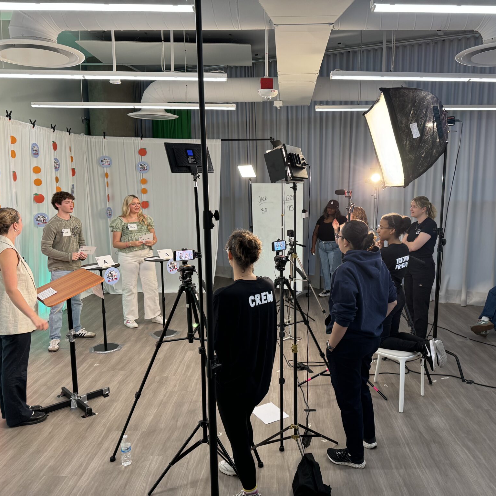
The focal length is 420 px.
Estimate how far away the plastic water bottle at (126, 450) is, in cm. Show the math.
Edges: (125, 434), (125, 466)
Real size ~ 17.7 cm
Size in the image = 466 - 434 = 32 px
Depth = focal length * real size / size in the image = 420 * 17.7 / 32 = 232.3 cm
